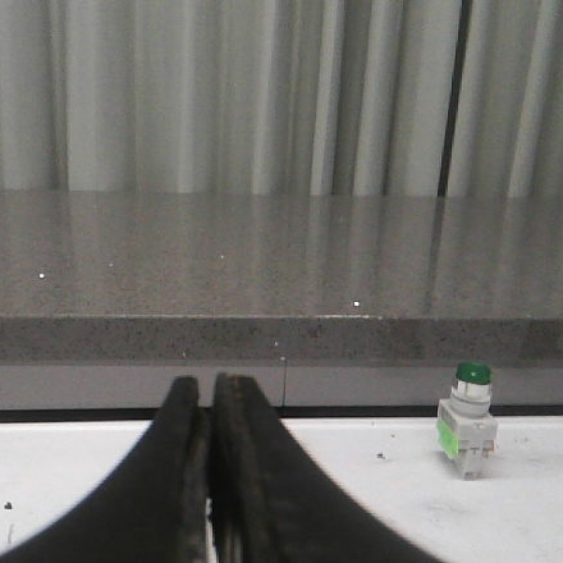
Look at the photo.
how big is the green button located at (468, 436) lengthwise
Physically, the green button located at (468, 436) is about 8.5 cm in length.
